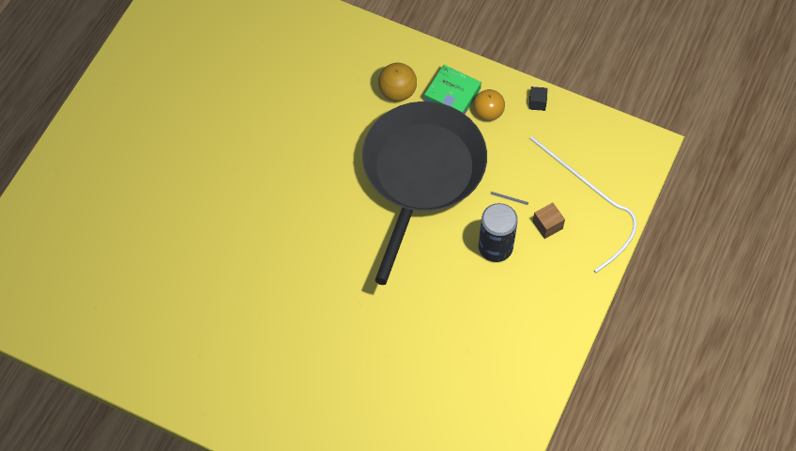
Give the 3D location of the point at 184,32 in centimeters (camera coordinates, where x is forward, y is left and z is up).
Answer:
(289.2, 43.5, 39.3)

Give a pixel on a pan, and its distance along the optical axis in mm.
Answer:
(421,163), 2753 mm

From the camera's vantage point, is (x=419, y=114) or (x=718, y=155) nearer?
(x=419, y=114)

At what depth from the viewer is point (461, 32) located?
3.646m

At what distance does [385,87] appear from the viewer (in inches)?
109.10

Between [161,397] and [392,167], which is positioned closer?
[161,397]

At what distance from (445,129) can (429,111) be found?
0.157 feet

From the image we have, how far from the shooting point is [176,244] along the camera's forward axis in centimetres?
268.0

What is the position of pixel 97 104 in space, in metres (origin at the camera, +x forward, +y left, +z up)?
(2.816, 0.597, 0.239)

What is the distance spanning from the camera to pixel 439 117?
9.119ft

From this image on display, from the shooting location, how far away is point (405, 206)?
2667 mm

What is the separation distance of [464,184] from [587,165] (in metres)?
0.244

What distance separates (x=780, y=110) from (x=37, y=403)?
1929mm

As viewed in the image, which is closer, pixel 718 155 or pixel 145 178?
pixel 145 178

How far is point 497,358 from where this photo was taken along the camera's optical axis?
257.9cm

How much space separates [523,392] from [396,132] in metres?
0.581

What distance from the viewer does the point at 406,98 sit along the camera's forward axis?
278.9 centimetres

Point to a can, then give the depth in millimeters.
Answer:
(497,232), 2555 millimeters

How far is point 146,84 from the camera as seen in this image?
111.70 inches
